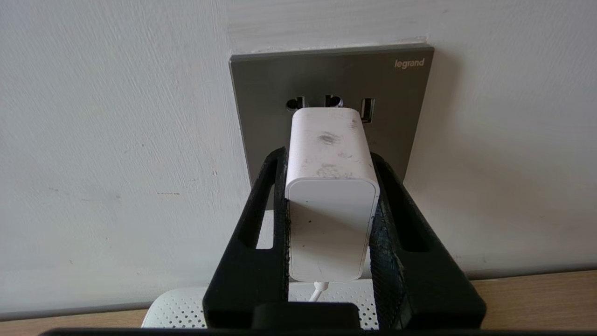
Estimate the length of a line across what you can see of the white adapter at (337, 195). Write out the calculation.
Actual size ≈ 3.0 cm
Opposite edges: (284, 195), (378, 195)
Size in pixels = 378 − 284 = 94 px
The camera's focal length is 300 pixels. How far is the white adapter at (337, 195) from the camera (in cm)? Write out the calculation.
Depth = focal length × actual size ÷ size in pixels = 300 × 3.0 ÷ 94 = 9.6 cm
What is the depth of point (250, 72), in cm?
12.5
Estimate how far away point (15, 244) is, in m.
0.193
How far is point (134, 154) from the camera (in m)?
0.157
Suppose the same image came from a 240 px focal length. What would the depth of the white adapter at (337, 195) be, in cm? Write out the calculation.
Depth = focal length × actual size ÷ size in pixels = 240 × 3.0 ÷ 94 = 7.7 cm
